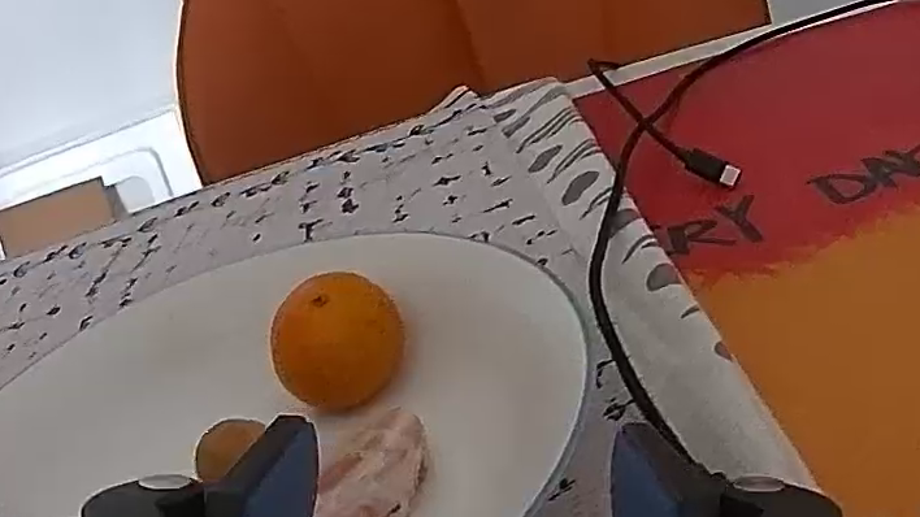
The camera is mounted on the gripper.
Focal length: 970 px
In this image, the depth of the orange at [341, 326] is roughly 28.1 centimeters.
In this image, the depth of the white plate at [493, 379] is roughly 26.1 centimeters.
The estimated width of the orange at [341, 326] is 4.0 centimeters.
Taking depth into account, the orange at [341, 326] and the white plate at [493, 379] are 4.9 centimeters apart.
